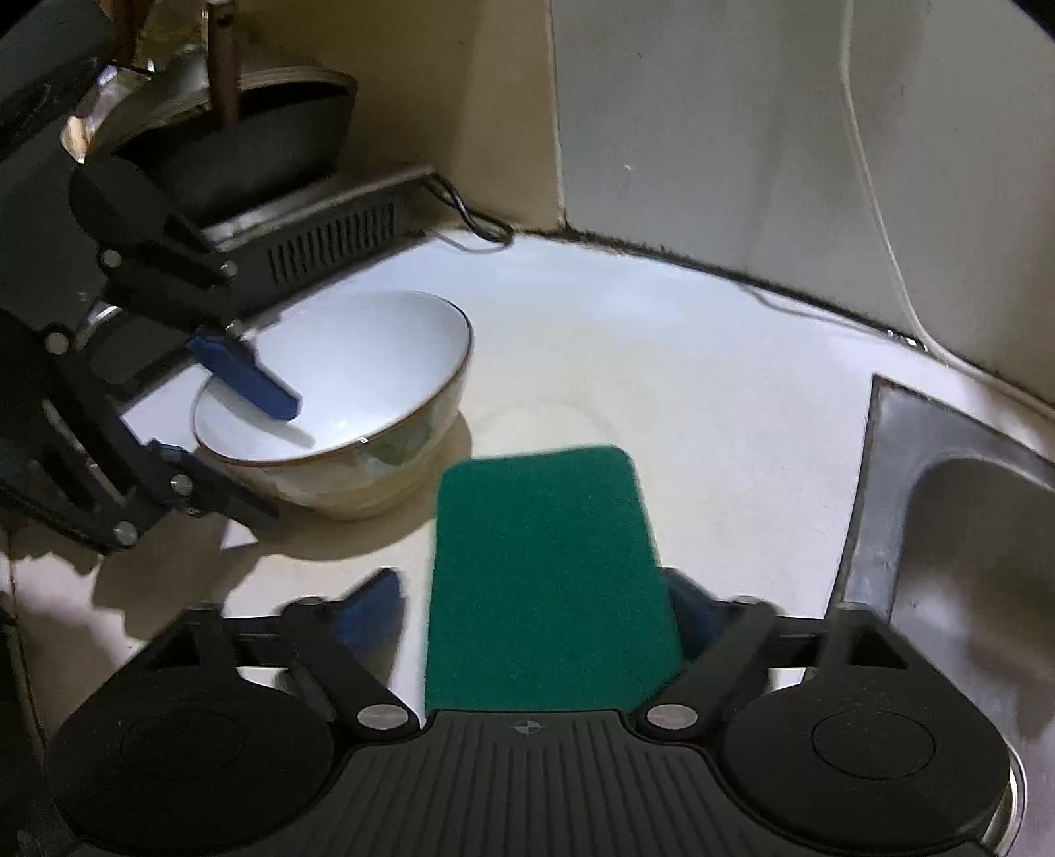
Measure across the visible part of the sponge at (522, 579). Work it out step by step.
Real size ≈ 5.8 cm
Edge pixels: (432, 581), (662, 577)
Size in pixels = sqrt((662 - 432)^2 + (581 - 577)^2) = 230 px
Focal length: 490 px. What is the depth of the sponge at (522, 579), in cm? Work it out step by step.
Distance from the camera = focal length * real size / size in pixels = 490 * 5.8 / 230 = 12.4 cm
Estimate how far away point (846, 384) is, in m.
0.25
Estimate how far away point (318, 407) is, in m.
0.22
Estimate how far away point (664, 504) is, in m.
0.19
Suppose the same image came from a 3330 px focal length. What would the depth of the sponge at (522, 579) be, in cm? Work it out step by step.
Distance from the camera = focal length * real size / size in pixels = 3330 * 5.8 / 230 = 84.0 cm
